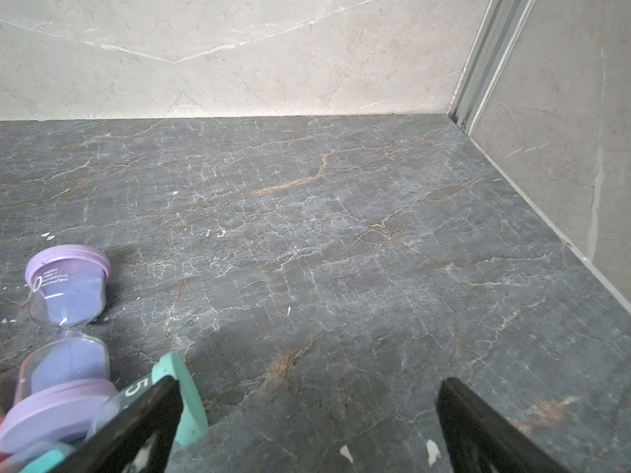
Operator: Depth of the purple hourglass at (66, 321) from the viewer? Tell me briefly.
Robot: Roughly 17.7 cm from the viewpoint.
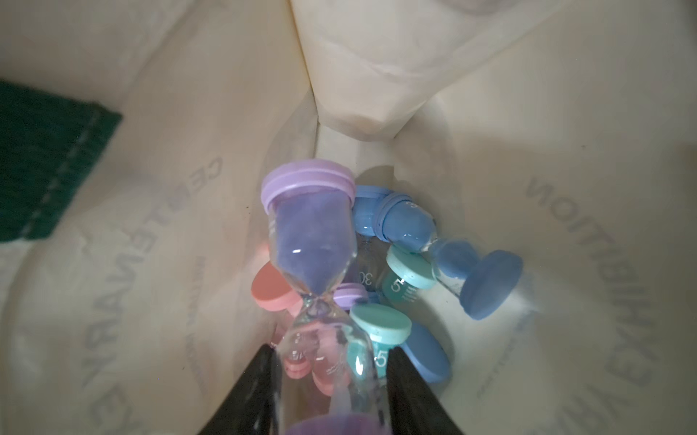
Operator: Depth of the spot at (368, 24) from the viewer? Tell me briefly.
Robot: Roughly 7.6 cm from the viewpoint.
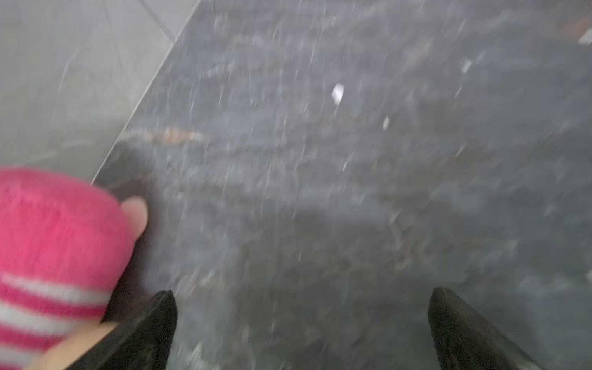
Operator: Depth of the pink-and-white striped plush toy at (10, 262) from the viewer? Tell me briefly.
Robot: Roughly 11.5 cm from the viewpoint.
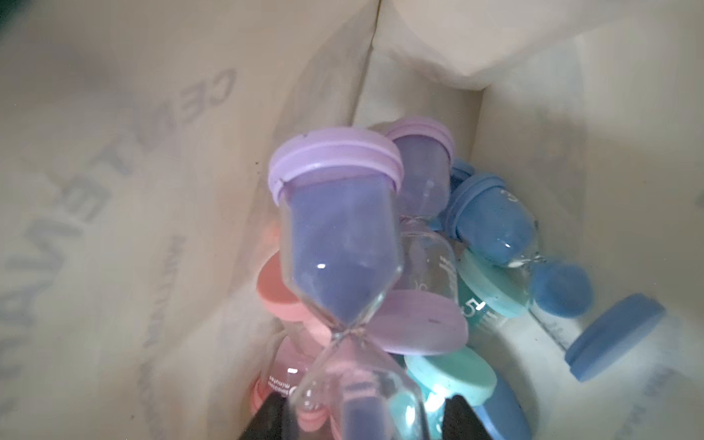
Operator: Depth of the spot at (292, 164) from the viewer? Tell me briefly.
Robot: Roughly 9.9 cm from the viewpoint.
